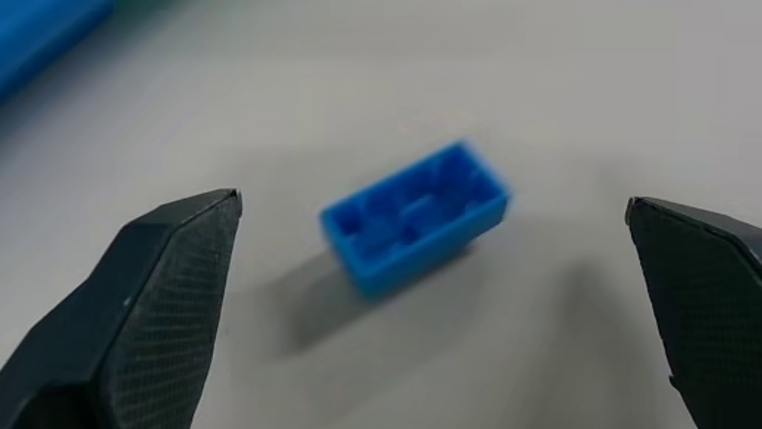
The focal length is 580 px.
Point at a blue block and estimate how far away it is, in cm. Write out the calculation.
Pixel: (414, 215)
Edges: (339, 260), (495, 176)
Span in pixels = √((495 - 339)² + (260 - 176)²) = 177 px
Physical span ≈ 3.3 cm
Depth = focal length × physical span / span in pixels = 580 × 3.3 / 177 = 10.8 cm
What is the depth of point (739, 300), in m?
0.069
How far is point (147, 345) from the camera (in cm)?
6.4
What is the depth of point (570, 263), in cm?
11.2
